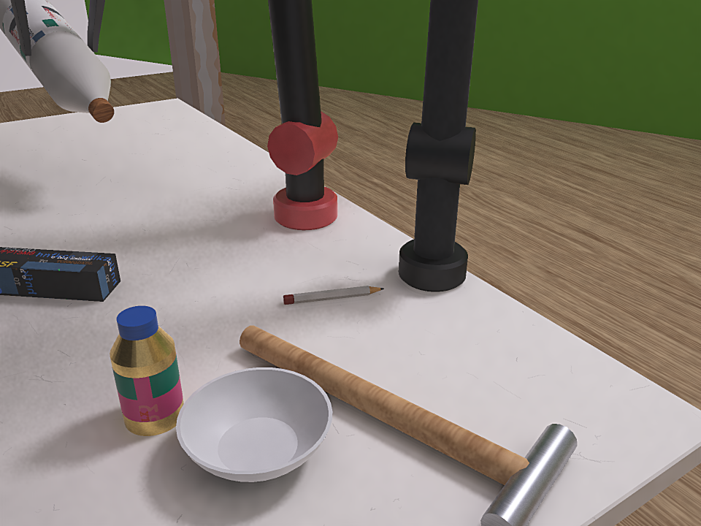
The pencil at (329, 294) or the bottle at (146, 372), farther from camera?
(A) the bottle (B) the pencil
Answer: B
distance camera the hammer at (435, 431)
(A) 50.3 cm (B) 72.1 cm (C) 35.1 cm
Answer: A
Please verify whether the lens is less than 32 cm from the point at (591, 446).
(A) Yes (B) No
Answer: B
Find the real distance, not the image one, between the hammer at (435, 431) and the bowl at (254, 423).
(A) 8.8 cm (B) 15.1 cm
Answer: B
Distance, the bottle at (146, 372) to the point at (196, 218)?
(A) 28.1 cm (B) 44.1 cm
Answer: B
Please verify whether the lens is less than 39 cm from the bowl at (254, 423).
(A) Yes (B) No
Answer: B
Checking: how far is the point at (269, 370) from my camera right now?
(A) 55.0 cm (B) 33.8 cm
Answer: A
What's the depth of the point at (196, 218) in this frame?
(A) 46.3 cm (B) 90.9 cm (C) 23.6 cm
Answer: B
